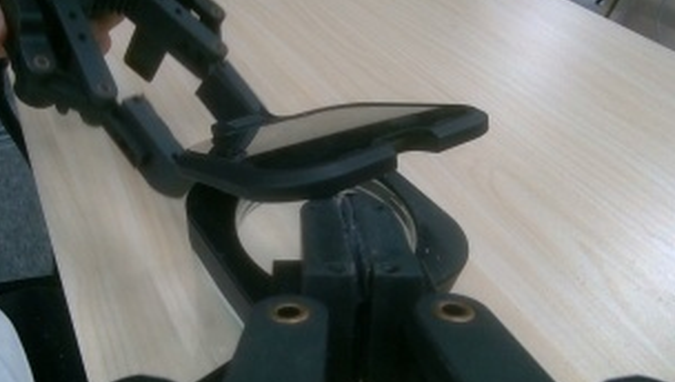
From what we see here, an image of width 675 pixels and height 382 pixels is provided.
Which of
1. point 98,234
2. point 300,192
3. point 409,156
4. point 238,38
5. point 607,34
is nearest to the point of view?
point 300,192

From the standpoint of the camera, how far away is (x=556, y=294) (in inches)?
9.98

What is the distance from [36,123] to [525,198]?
0.304 m

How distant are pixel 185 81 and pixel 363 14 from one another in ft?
0.671

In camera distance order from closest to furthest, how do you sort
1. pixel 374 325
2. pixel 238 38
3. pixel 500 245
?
pixel 374 325, pixel 500 245, pixel 238 38

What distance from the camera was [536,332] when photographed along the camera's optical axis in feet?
0.769

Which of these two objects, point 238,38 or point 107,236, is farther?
point 238,38

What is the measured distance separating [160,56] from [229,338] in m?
0.141

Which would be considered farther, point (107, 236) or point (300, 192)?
point (107, 236)

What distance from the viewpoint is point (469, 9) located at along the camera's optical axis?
514 mm

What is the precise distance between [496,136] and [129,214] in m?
0.250

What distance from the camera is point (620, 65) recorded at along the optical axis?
473 mm

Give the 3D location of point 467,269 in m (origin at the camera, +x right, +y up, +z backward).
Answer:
(0.067, -0.041, -0.256)

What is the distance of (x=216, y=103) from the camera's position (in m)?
0.225

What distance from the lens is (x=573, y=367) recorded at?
0.223 metres

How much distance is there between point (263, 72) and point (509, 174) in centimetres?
19.0

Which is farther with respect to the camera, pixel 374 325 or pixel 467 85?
pixel 467 85

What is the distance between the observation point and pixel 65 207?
0.240 metres

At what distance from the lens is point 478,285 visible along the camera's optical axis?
0.817 feet

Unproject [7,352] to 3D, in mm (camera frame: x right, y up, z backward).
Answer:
(-185, -90, -253)

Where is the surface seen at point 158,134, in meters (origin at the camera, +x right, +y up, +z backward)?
(-0.068, 0.021, -0.178)

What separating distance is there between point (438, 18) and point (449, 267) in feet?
1.314

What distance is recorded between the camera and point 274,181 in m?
0.135
